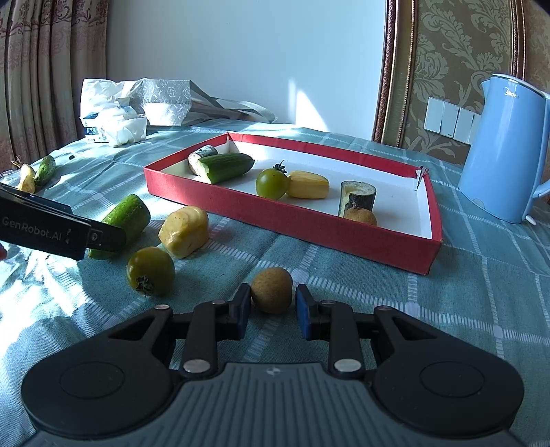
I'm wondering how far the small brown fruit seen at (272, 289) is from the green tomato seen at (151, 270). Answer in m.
about 0.079 metres
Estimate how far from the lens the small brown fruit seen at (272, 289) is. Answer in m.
about 0.150 metres
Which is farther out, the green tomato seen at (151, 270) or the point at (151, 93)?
the point at (151, 93)
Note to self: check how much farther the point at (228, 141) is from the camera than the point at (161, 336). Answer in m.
about 0.341 metres
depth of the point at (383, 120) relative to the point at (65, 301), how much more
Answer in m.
about 0.425 metres
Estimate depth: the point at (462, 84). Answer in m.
about 0.437 metres
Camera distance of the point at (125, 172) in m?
about 0.342 metres
